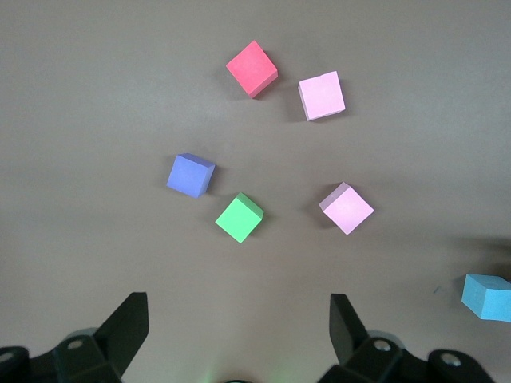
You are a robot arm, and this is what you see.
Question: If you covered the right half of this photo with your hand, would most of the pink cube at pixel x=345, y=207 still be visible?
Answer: no

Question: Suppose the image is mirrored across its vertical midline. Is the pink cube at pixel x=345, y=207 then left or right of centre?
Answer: left

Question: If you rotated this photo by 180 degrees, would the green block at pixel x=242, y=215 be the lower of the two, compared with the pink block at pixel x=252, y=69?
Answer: no

